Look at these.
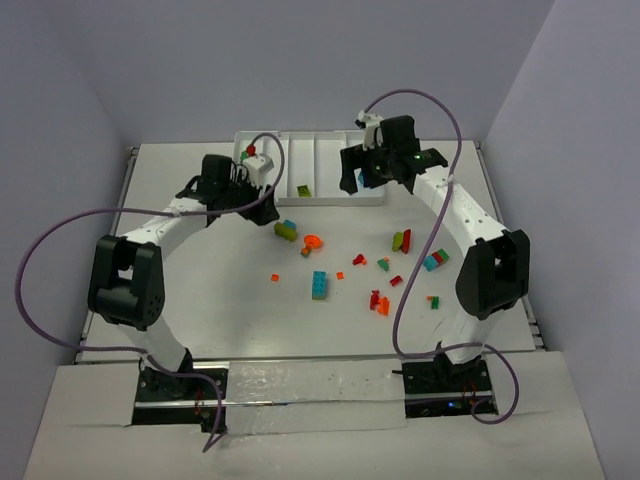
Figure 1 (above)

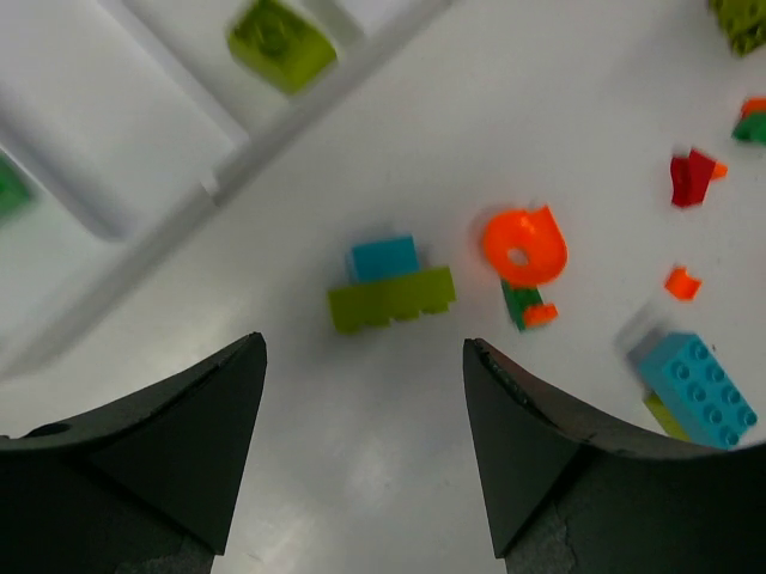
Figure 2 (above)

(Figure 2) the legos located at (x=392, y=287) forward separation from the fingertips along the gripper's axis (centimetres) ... 6.0
